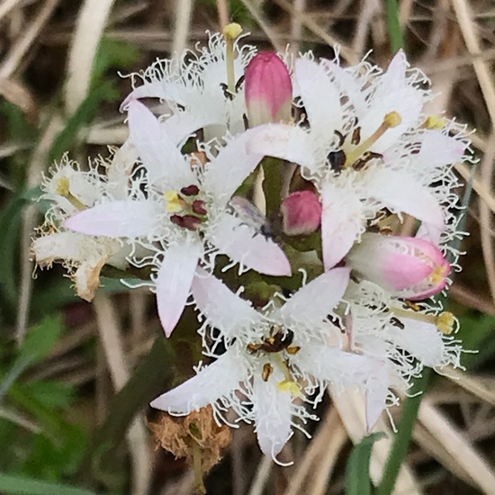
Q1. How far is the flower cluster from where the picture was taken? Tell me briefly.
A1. Maybe 11.1cm.

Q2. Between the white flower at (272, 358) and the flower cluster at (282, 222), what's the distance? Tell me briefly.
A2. Approximately 1.3cm.

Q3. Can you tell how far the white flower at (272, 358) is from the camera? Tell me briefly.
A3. Estimated at 11.6cm.

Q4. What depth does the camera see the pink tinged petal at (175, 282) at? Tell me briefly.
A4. I'd say 10.6cm.

